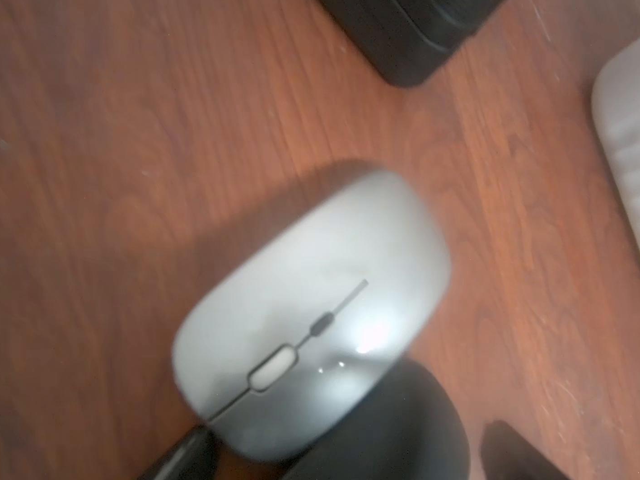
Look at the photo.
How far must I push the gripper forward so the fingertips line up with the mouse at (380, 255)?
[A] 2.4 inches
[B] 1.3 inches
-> [B] 1.3 inches
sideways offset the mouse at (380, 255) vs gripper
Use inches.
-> 0.4 inches to the right
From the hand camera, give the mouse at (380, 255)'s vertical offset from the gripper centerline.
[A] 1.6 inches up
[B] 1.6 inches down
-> [A] 1.6 inches up
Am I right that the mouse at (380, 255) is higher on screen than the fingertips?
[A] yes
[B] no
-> [A] yes
